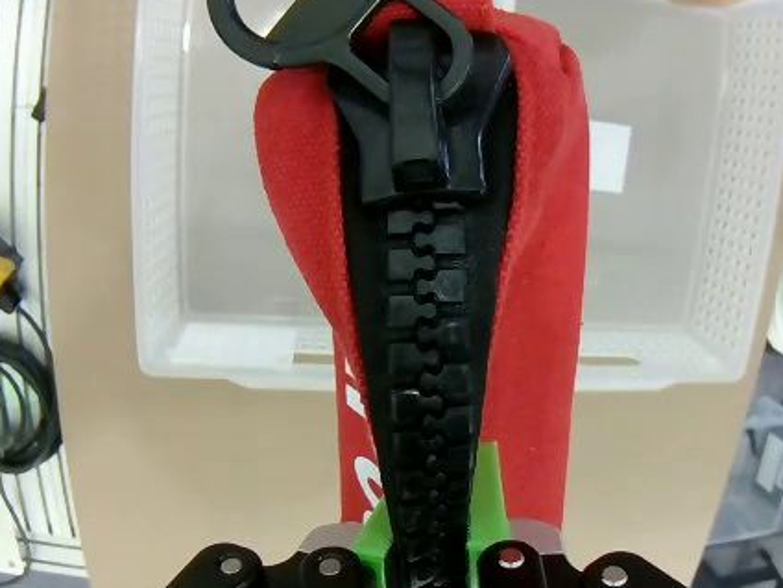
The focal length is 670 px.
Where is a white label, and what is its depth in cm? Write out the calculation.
Position in the image: (610, 137)
Edge pixels: (610, 122), (610, 191)
Size in pixels = 191 - 122 = 69 px
Actual size ≈ 5.0 cm
Distance = focal length · actual size / size in pixels = 670 · 5.0 / 69 = 48.6 cm
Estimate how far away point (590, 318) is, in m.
0.507
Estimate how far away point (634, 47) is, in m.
0.451
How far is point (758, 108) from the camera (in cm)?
43.0
